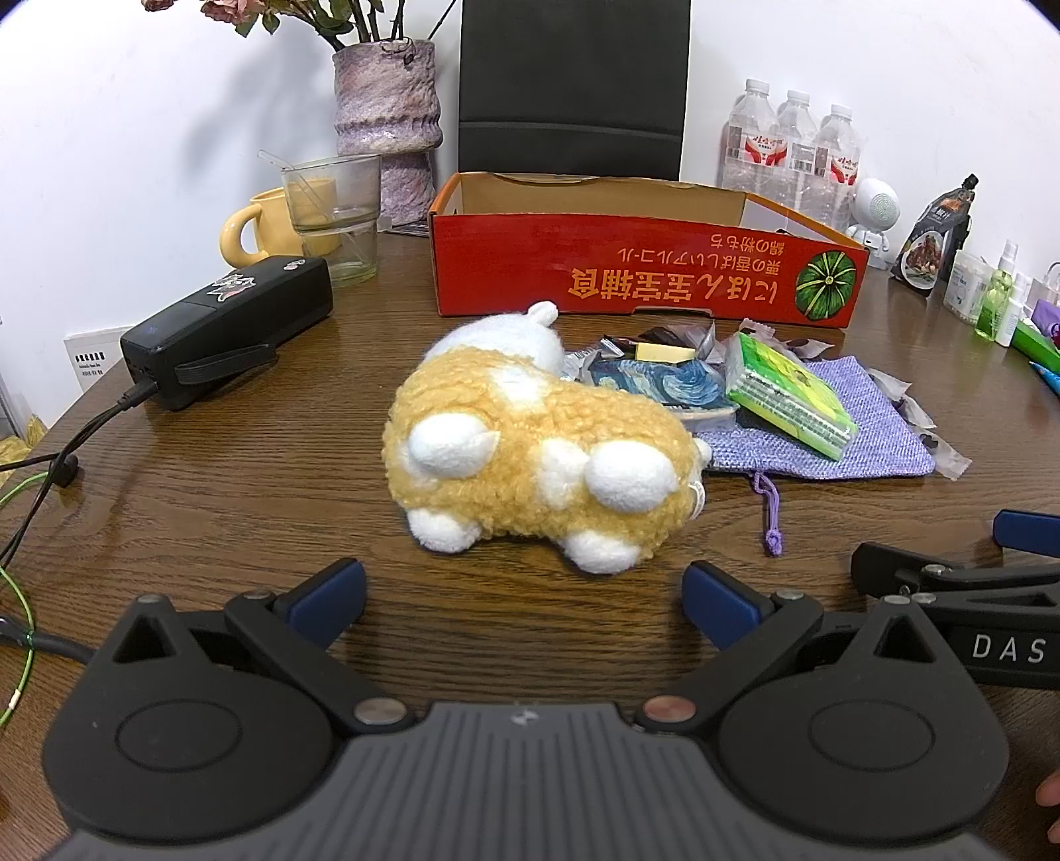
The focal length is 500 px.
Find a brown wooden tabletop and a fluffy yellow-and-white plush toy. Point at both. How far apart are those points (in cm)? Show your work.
Brown wooden tabletop: pixel (199, 477), depth ~ 19.3 cm
Fluffy yellow-and-white plush toy: pixel (530, 457), depth ~ 13.8 cm
Offset in the image plane ~ 15.3 cm
Depth offset = 19.3 - 13.8 = 5.5 cm
Total distance = sqrt(offset in the image plane**2 + depth offset**2) = sqrt(15.3**2 + 5.5**2) = 16.3 cm
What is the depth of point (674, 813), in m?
0.04
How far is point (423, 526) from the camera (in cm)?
15.1
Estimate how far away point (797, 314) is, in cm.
32.5
